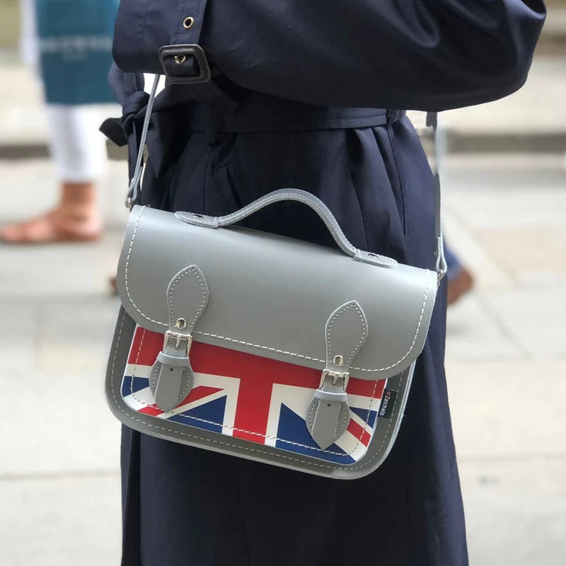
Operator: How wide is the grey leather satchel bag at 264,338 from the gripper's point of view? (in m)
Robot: 0.263 metres
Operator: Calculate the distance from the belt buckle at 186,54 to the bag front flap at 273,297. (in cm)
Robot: 22.2 centimetres
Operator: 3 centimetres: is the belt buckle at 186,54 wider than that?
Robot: yes
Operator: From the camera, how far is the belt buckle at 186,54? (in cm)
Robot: 114.5 centimetres
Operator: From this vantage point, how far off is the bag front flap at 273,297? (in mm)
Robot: 1212 millimetres
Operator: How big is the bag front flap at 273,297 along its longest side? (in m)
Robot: 0.272 metres
